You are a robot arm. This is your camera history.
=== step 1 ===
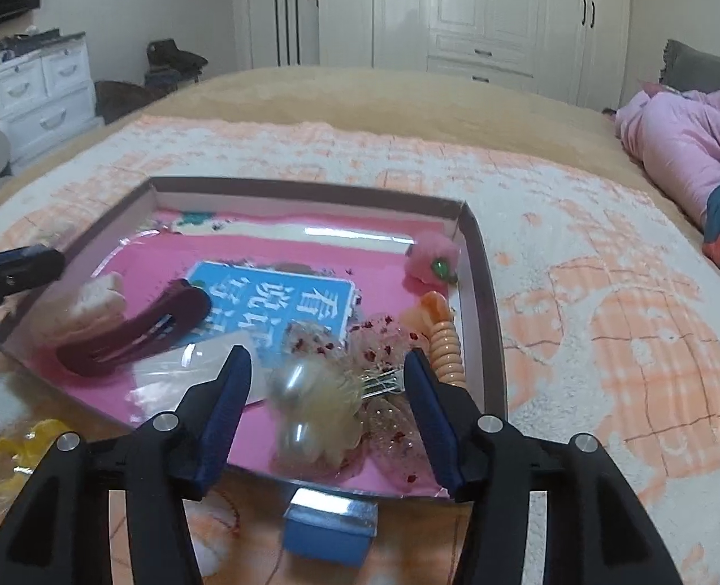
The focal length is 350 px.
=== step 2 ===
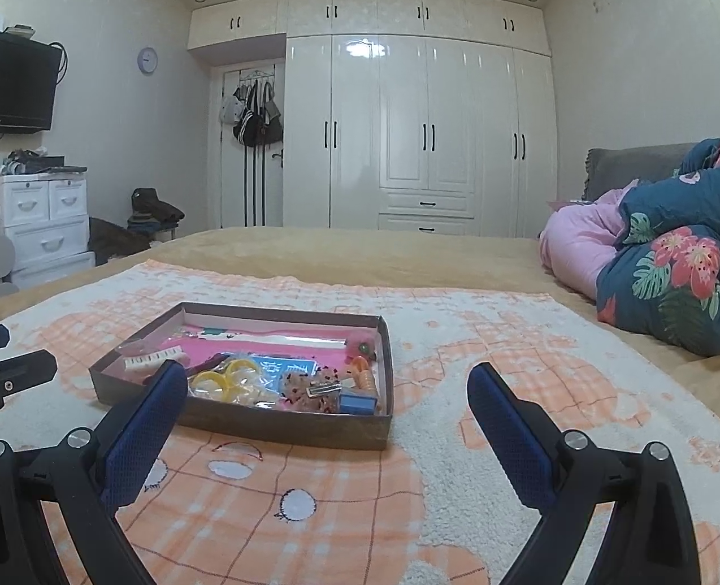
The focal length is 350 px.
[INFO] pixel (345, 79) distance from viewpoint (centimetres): 245.6
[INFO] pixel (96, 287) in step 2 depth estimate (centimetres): 59.1
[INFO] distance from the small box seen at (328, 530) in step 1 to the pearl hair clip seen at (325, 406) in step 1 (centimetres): 5.2
